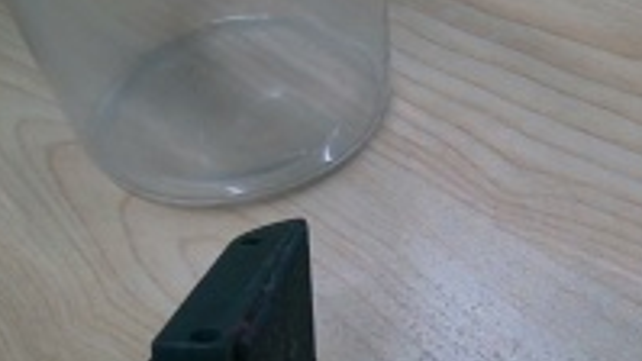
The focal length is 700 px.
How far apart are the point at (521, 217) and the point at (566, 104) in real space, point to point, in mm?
Around 41 mm
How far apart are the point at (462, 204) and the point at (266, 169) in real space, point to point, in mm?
Around 44 mm
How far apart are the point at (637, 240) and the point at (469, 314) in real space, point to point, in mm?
Around 41 mm
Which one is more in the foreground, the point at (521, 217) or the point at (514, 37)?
The point at (521, 217)
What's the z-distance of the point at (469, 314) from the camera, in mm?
Around 133 mm
